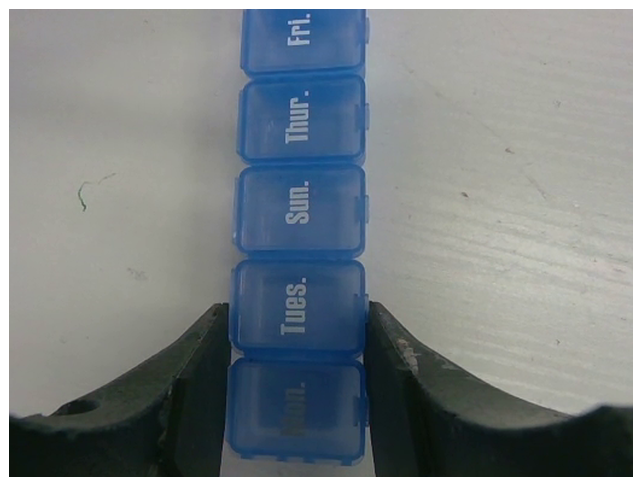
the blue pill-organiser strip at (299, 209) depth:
142 millimetres
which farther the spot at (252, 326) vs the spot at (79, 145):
the spot at (79, 145)
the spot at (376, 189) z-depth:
162 millimetres
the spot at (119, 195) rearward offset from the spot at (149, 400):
99 millimetres
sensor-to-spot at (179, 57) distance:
180 millimetres
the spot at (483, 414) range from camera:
65 millimetres
